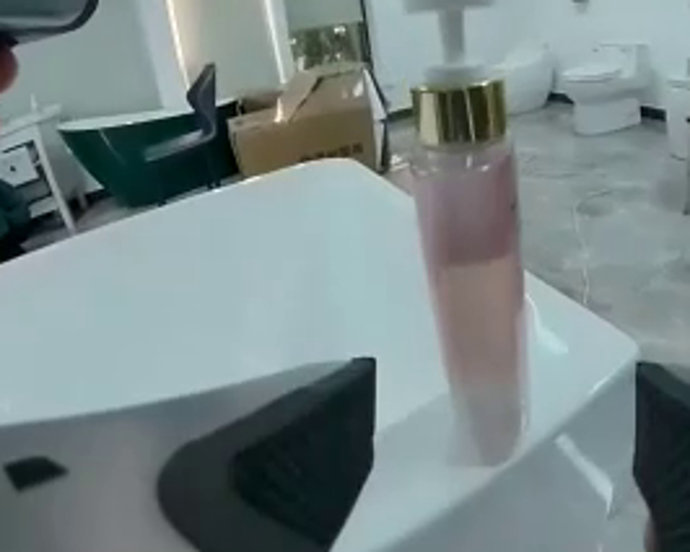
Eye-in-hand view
Check whether the distance from the camera to point [141, 177] is below 1.9 meters. Yes or no? No
Check whether the distance from the camera to point [159, 193] is below 4 meters. Yes or no? Yes
Check whether the distance from the camera to point [294, 117] is below 4.3 meters. Yes or no? Yes
Check whether the distance from the camera to point [309, 11] is below 7.4 meters. Yes or no? Yes
Check whether the distance from the camera to point [250, 68] is below 4 meters. Yes or no? Yes
Check whether the distance from the camera to point [302, 102] is below 1 meter. Yes or no? No
please estimate depth for point [343, 27]
Report lengths in m. Roughly is fine. 3.3 meters
Measure the straight-line distance from point [141, 177] to point [294, 117]. Report lengths in m. Roughly is fine. 1.4 meters
